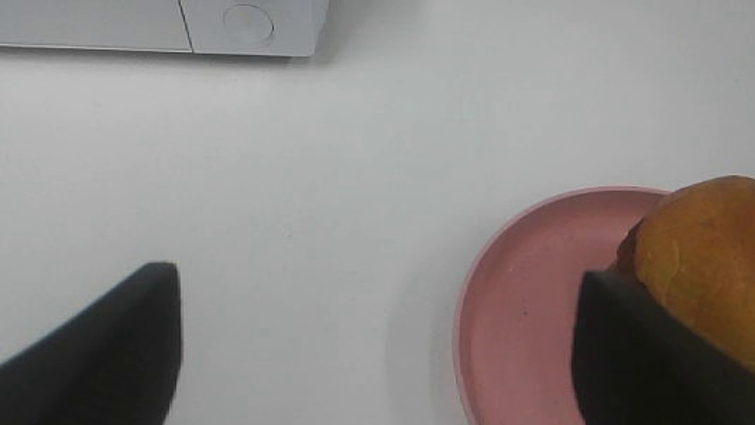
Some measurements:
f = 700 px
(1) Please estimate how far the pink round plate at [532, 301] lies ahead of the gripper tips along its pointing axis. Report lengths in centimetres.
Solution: 23.1 centimetres
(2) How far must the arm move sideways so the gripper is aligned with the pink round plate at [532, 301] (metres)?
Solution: right by 0.088 metres
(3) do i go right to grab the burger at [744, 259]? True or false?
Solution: true
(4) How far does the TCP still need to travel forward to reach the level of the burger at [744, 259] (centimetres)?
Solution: 14.3 centimetres
